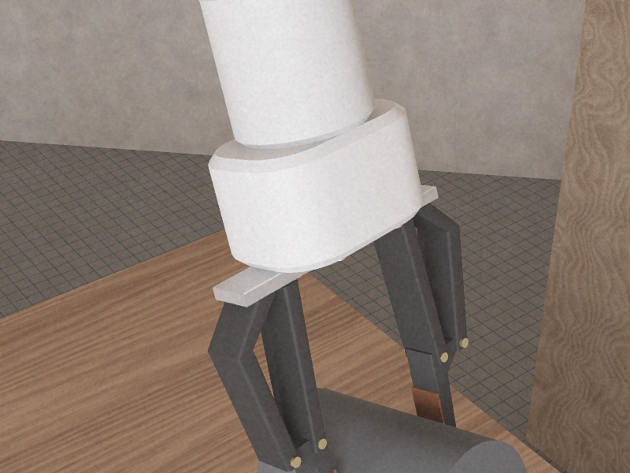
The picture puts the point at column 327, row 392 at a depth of 0.539 m.
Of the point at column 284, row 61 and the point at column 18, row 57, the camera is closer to the point at column 284, row 61.
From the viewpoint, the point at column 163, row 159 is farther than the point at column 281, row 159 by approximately 2.641 m.
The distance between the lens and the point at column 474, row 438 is 0.469 m.
